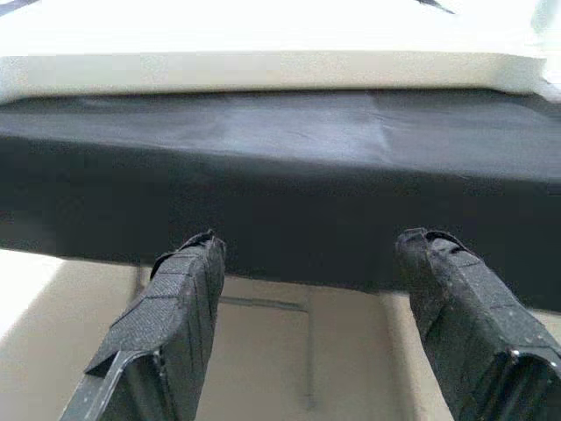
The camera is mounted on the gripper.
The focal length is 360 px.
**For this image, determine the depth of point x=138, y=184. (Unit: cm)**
24.4 cm

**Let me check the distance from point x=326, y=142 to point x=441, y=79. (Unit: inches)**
6.6 in

